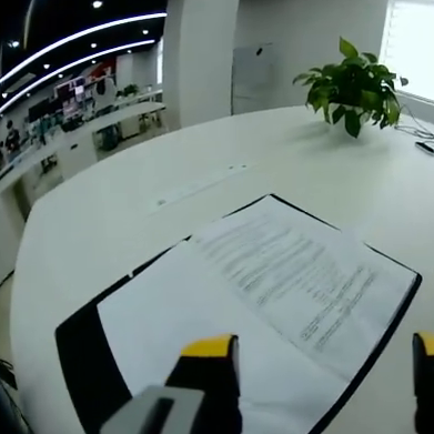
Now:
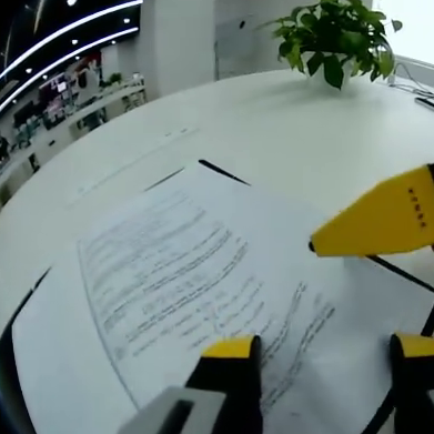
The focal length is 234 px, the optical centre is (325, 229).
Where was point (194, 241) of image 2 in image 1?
[291, 244]
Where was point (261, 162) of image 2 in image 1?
[314, 199]
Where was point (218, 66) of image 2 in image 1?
[233, 90]
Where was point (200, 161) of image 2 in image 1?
[271, 195]
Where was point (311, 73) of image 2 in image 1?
[334, 122]
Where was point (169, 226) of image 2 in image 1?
[270, 235]
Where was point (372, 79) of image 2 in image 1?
[381, 127]
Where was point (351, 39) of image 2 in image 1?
[369, 98]
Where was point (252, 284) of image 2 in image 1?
[330, 264]
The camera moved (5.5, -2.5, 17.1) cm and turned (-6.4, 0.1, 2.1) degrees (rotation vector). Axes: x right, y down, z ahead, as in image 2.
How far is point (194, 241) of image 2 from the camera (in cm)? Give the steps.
Match in image 1: (291, 244)
Lens distortion: too large to triangulate
Estimated depth ≈ 16.7 cm
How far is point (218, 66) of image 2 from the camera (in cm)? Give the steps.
Match in image 1: (233, 90)
Lens distortion: too large to triangulate
Estimated depth ≈ 253.4 cm
